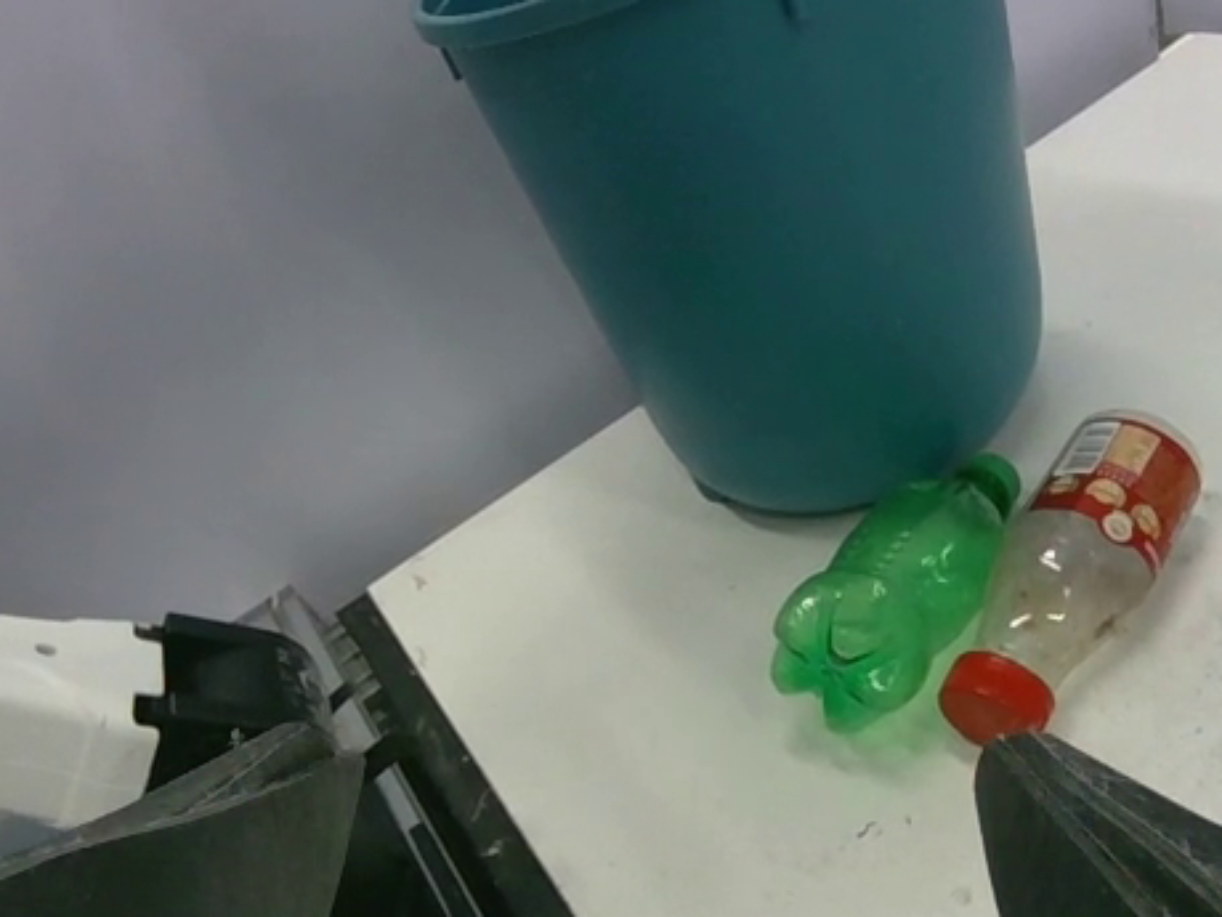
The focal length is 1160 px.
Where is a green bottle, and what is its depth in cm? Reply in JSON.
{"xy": [877, 612], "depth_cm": 43.4}
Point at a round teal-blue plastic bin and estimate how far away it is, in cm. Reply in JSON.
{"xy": [753, 120], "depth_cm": 40.1}
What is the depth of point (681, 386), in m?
0.505
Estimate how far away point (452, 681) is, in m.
0.598
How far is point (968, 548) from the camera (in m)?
0.466
